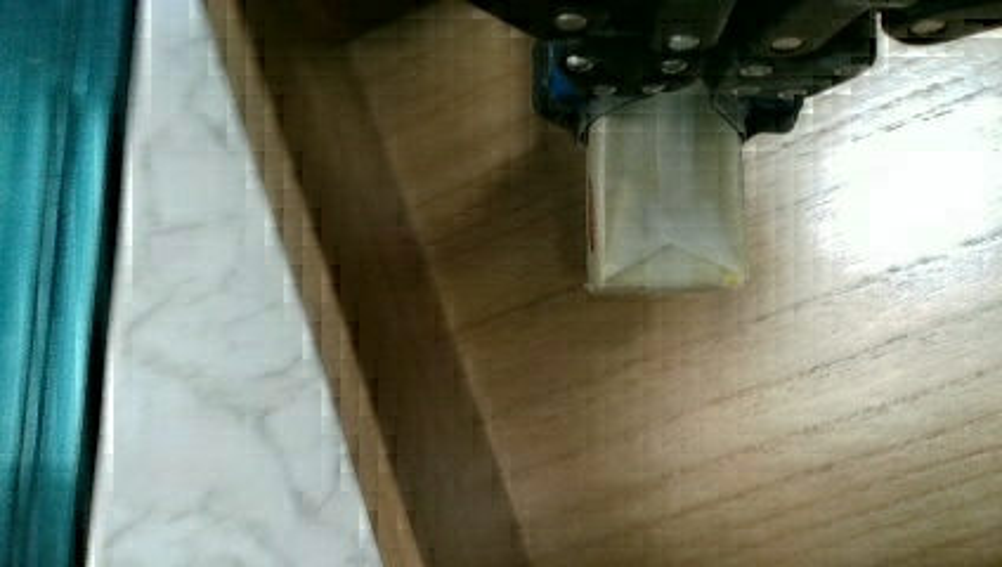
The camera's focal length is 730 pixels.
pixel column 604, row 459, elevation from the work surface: 0.0 centimetres
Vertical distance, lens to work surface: 22.8 centimetres
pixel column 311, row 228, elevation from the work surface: 8.4 centimetres
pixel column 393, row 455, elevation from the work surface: 8.0 centimetres
